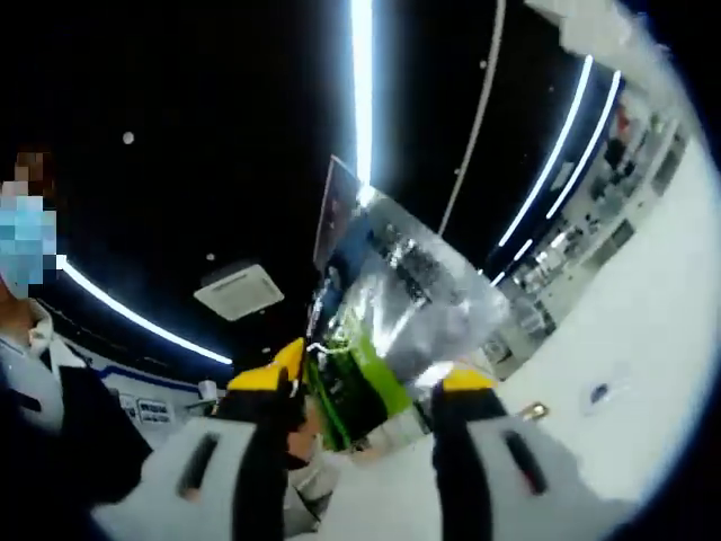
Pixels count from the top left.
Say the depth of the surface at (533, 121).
2432 millimetres.

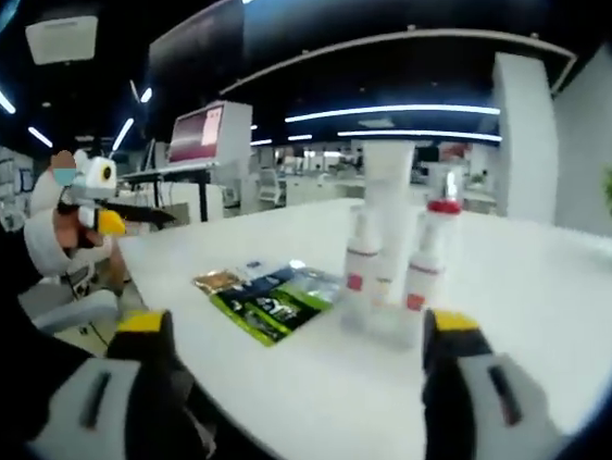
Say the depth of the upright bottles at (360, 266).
199 millimetres.

